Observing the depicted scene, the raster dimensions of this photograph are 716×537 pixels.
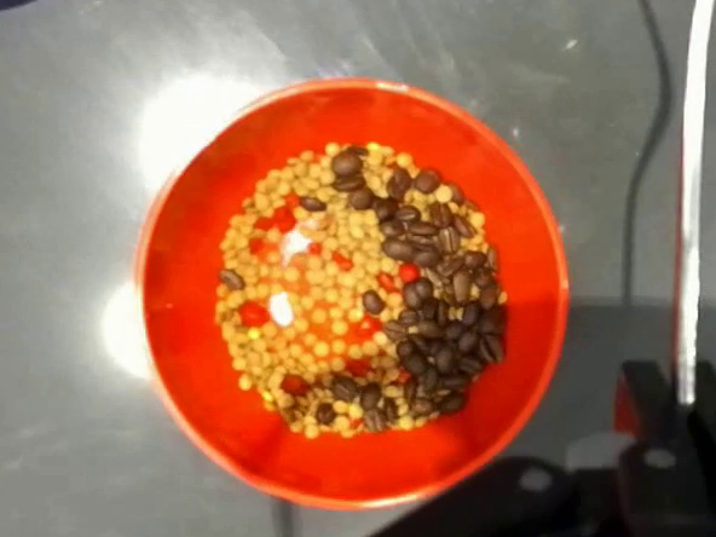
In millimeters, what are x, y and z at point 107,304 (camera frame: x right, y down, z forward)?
(-88, 14, 341)

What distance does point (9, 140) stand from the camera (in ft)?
1.11

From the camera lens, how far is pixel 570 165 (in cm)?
33.5

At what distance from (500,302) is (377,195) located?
0.195 feet

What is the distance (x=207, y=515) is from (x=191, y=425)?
0.210 feet

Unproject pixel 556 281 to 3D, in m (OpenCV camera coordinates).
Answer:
(0.067, 0.004, 0.293)

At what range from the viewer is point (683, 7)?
33.1cm

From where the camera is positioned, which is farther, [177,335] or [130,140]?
[130,140]

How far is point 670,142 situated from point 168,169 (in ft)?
0.61

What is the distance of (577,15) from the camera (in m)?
0.33

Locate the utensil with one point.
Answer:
(691, 185)

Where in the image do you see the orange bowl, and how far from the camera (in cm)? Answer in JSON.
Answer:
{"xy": [185, 305], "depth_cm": 31.7}

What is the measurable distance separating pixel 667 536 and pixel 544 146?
0.26 metres

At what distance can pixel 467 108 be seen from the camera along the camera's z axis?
1.099 ft

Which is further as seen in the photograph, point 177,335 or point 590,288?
point 590,288

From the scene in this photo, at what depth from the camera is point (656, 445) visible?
0.406 feet

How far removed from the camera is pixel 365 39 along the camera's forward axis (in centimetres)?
33.5

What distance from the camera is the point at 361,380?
331 millimetres
